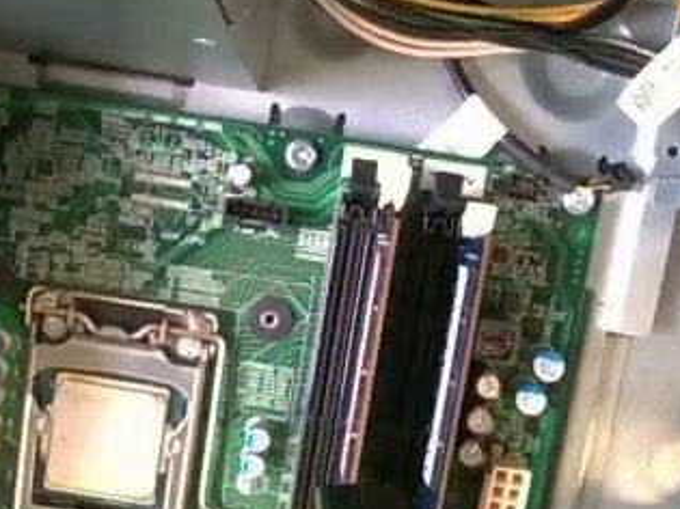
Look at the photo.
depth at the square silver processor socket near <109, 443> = 220 mm.
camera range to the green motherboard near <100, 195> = 220 mm.
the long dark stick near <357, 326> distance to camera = 218 mm.
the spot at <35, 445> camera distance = 220 mm.
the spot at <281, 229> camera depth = 223 mm.
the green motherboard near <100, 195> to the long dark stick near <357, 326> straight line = 75 mm.
